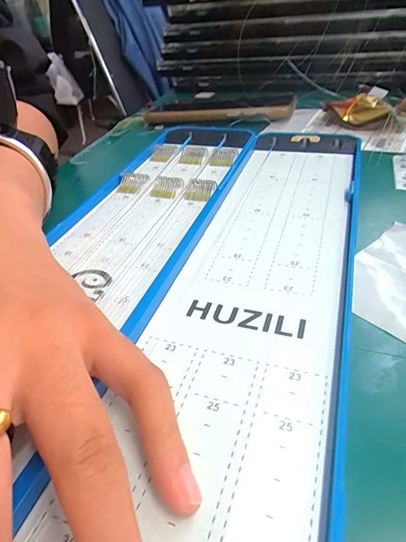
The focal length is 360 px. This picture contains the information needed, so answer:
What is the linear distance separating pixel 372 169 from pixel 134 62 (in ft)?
2.305

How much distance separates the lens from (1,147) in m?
0.210

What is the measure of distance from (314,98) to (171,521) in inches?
14.82

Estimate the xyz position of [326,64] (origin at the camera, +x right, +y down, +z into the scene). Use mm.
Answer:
(167, -279, 484)

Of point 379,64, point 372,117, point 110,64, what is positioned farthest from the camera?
point 110,64

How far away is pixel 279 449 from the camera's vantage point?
0.113 metres

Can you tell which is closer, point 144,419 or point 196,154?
point 144,419

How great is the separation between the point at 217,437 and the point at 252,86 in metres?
0.513

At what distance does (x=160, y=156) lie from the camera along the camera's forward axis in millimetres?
311

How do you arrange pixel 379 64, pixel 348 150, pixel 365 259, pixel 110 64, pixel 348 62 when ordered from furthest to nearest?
1. pixel 110 64
2. pixel 348 62
3. pixel 379 64
4. pixel 348 150
5. pixel 365 259

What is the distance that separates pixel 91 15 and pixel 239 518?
2.836 feet

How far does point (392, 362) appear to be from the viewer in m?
0.139

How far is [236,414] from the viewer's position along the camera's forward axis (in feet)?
0.405

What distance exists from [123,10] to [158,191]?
702mm

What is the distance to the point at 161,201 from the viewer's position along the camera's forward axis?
25.3 cm

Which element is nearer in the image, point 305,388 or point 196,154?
point 305,388

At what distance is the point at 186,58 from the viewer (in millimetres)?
504

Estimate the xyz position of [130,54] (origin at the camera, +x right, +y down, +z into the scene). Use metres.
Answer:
(-0.160, -0.477, 0.788)

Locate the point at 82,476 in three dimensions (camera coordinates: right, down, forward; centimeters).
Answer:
(-2.9, 4.9, 8.5)

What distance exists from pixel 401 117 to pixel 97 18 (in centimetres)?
66.3

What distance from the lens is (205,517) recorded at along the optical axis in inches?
3.94

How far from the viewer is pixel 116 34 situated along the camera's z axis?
758 millimetres

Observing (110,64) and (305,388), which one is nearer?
(305,388)
